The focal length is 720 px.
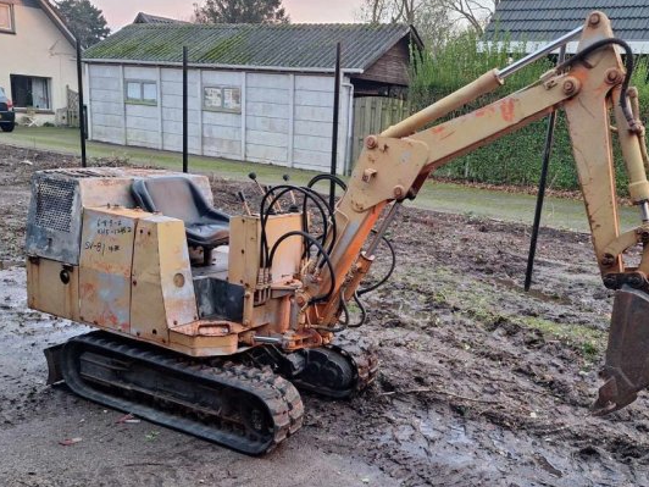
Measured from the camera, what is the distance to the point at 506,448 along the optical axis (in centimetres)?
442

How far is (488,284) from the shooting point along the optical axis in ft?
27.3

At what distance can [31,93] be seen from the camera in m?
31.7

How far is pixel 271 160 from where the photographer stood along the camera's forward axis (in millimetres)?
19460

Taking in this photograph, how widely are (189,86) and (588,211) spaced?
17.9 m

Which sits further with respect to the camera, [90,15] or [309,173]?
[90,15]

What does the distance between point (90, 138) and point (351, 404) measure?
20.5 meters

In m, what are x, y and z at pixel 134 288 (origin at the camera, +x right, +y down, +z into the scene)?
(-1.18, 0.29, 4.56)

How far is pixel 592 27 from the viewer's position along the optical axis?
3.77 m

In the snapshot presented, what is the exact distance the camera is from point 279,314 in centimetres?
474

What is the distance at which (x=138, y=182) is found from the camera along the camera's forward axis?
4967mm

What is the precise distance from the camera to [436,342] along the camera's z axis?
249 inches

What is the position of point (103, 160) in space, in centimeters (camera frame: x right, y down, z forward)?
(-511, -190, 1721)

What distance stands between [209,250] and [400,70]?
1564cm

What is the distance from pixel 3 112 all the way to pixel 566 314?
21262 mm

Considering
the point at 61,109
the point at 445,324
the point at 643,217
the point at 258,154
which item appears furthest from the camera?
the point at 61,109

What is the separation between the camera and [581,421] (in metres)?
4.78

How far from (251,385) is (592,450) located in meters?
2.19

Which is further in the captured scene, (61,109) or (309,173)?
(61,109)

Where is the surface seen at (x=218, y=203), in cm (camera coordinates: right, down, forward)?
(-184, -70, 1285)

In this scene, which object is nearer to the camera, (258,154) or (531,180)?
(531,180)

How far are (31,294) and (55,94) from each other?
29.1 m

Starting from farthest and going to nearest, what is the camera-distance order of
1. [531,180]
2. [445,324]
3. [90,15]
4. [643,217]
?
[90,15]
[531,180]
[445,324]
[643,217]
